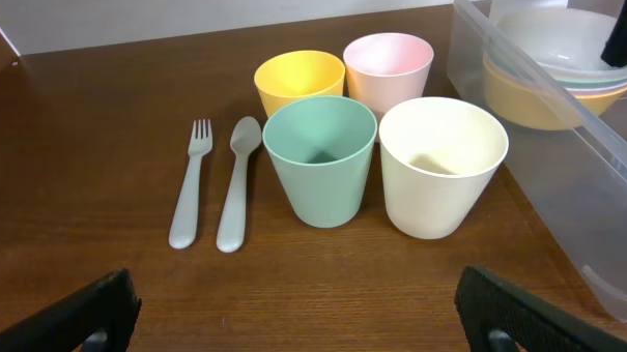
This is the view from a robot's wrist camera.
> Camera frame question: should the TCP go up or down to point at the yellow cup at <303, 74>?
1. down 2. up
2.
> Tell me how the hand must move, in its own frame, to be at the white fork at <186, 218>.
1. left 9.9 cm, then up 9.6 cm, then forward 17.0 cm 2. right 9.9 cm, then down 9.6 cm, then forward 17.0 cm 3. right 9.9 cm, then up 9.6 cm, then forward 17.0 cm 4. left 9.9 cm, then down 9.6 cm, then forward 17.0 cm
4.
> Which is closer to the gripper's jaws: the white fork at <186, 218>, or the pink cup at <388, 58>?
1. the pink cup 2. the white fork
2.
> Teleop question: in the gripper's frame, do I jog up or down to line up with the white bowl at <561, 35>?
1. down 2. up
2.
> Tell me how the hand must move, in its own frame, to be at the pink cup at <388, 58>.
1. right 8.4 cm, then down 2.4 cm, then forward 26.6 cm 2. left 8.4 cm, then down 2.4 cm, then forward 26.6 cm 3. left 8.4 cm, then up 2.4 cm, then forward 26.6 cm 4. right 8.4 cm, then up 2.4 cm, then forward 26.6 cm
4.
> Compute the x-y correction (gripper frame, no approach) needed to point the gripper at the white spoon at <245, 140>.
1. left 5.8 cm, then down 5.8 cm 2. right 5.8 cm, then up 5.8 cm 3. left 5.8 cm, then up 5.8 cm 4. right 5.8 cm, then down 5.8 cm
1.
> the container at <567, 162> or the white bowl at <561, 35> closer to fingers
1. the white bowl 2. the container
2.
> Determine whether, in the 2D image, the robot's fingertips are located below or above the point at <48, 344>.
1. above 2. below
1.
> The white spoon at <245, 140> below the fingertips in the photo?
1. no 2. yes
1.
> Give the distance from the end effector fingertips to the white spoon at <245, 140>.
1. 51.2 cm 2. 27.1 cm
2.
